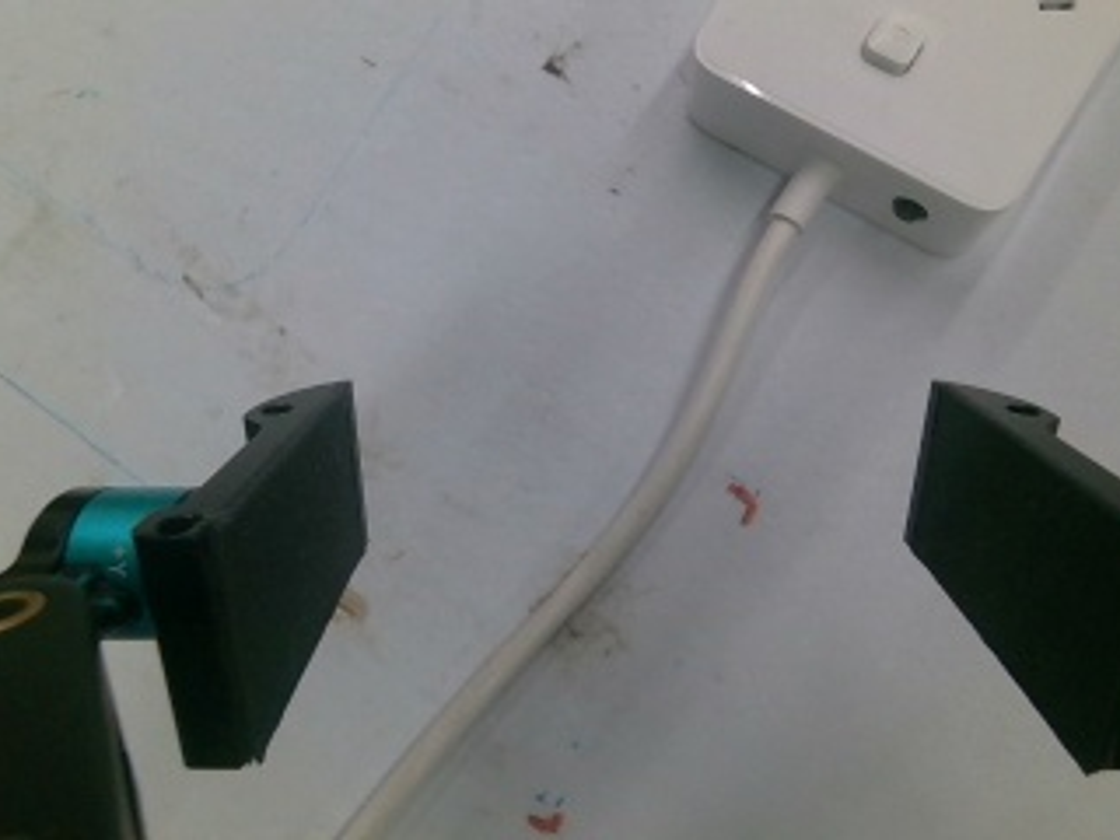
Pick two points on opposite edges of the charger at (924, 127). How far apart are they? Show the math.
Actual size: about 8.6 cm
Edge pixels: (701, 127), (1065, 127)
Size in pixels = 1065 - 701 = 364 px
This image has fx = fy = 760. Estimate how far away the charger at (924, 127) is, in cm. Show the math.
Distance from the camera = focal length * actual size / size in pixels = 760 * 8.6 / 364 = 18.0 cm
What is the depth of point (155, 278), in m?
0.230
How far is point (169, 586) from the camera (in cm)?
7.1
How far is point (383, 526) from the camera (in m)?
0.210
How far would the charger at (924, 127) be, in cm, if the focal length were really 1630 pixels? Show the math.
Distance from the camera = focal length * actual size / size in pixels = 1630 * 8.6 / 364 = 38.5 cm
